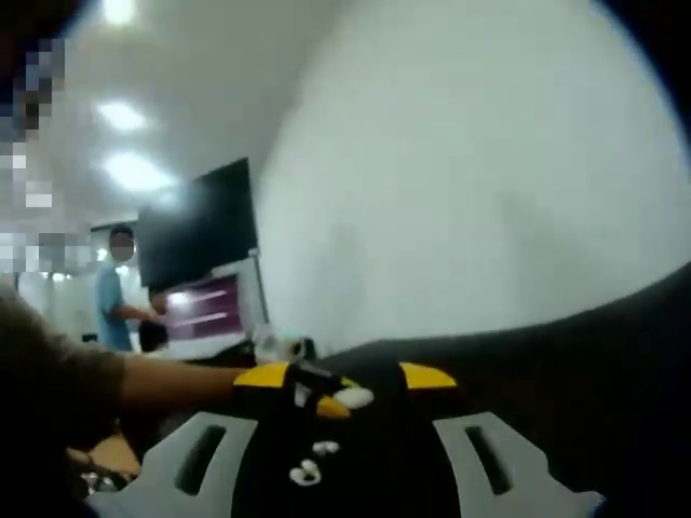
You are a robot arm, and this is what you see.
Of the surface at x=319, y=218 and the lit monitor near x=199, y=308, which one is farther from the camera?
The surface at x=319, y=218.
